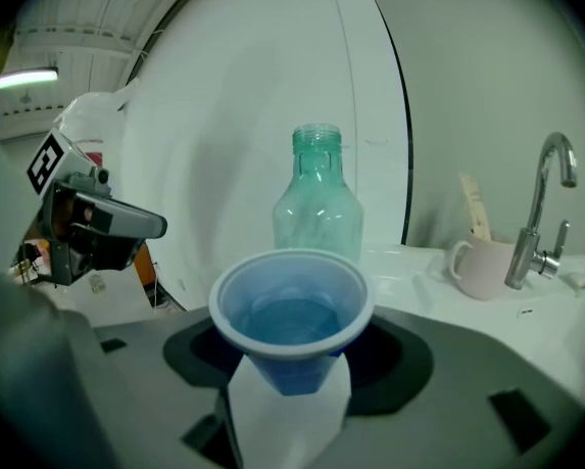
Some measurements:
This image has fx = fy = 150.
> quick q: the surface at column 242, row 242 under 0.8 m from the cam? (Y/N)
Y
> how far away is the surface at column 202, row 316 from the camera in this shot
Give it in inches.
2.5 in
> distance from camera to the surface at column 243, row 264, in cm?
8.6 cm
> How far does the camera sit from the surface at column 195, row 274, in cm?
69.3 cm
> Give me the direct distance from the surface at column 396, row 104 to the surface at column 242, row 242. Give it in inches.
19.7 in
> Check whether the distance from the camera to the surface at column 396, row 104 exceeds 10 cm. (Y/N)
Y
